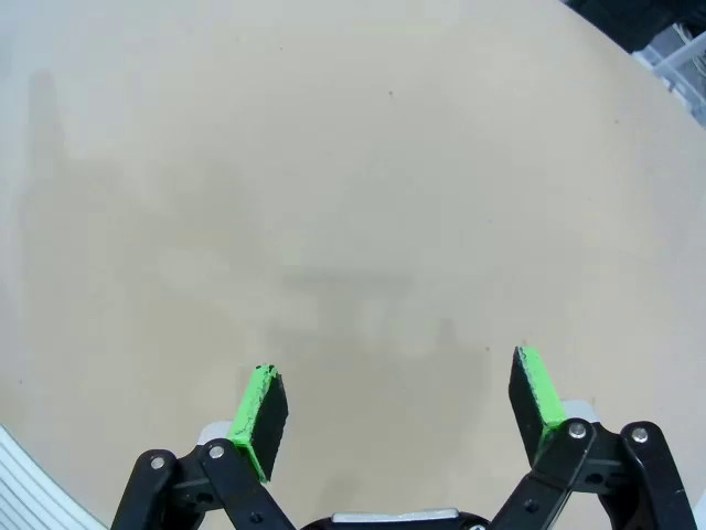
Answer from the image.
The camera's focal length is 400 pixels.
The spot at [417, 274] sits 257 mm from the camera.
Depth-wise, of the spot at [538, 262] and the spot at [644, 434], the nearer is the spot at [644, 434].
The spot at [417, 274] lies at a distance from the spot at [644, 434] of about 188 mm.
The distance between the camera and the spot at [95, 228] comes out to 237 mm.
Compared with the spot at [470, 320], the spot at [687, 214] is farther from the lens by 43 mm.
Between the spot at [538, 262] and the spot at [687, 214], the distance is 204 mm.
